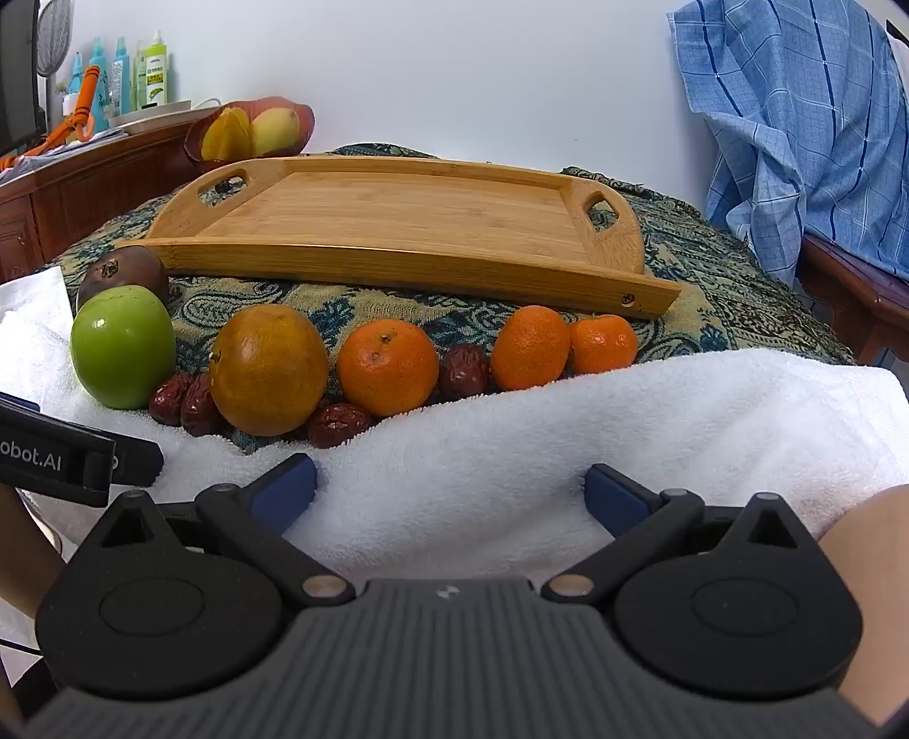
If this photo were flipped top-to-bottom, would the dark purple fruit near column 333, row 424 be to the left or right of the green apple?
right

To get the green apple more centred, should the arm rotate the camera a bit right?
no

